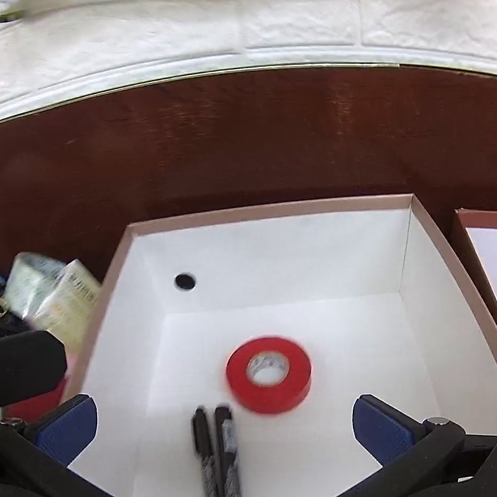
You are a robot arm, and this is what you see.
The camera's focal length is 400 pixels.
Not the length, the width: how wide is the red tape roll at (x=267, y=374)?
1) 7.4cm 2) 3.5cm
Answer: 1
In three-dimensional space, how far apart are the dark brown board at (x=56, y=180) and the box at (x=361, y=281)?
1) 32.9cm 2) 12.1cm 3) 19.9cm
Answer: 1
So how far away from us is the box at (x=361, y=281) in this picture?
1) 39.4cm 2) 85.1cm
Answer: 1
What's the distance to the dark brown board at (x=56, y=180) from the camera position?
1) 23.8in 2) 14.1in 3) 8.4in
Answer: 2
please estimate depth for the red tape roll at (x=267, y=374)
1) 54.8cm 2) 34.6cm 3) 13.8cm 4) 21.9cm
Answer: 2
